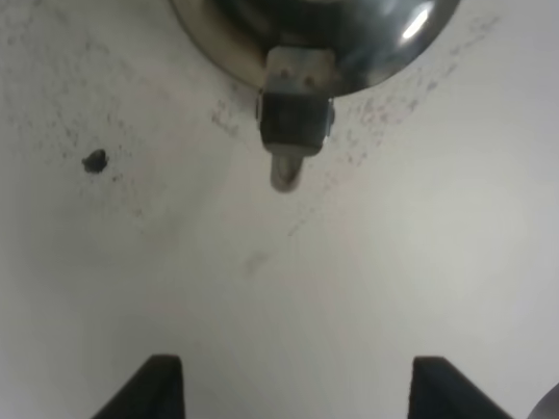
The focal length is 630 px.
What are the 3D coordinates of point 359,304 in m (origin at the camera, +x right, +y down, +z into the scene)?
(0.036, 0.042, 0.279)

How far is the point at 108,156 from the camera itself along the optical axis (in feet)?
0.84

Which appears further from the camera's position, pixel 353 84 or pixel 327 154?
pixel 327 154

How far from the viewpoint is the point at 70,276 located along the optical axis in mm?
273

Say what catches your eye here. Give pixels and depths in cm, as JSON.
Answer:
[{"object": "teapot", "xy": [382, 14], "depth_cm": 14.2}]

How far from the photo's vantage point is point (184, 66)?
0.24m

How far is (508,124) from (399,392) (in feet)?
0.43

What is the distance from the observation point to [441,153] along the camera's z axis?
25.5 centimetres

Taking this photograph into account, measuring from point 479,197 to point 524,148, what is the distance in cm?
2.6

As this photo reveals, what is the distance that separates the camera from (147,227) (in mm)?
265

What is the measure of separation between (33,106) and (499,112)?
181mm

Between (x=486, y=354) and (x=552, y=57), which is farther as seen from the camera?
(x=486, y=354)

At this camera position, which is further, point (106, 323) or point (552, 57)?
point (106, 323)

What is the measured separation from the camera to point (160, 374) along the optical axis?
103mm

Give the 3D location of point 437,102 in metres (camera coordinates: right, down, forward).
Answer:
(0.062, -0.042, 0.248)

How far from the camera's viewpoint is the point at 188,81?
0.803 feet

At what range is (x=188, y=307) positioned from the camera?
27.9 centimetres

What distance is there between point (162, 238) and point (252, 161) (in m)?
0.05
